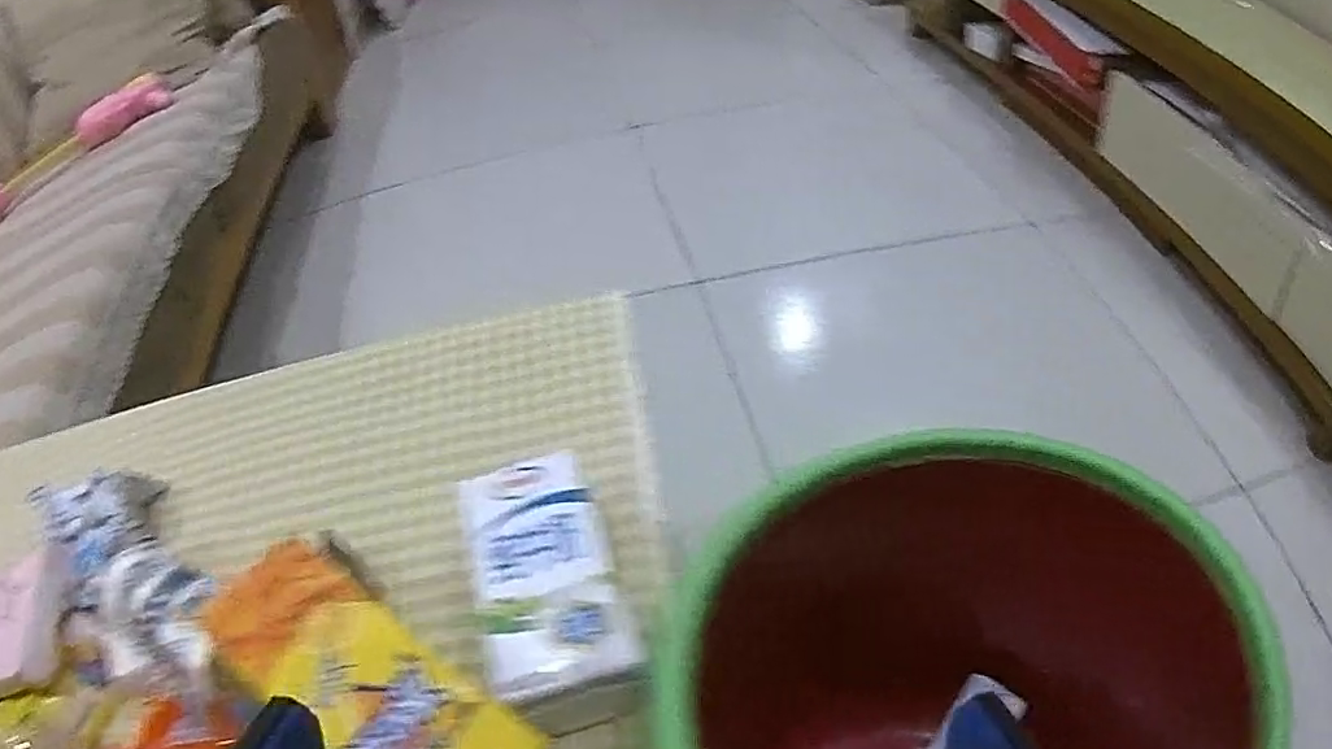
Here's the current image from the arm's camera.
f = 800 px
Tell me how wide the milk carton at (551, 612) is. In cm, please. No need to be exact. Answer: 5 cm.
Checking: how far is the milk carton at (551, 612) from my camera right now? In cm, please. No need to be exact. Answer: 29 cm.
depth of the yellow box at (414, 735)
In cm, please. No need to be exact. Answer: 26 cm.
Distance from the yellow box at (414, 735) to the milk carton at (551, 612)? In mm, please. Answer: 67 mm.
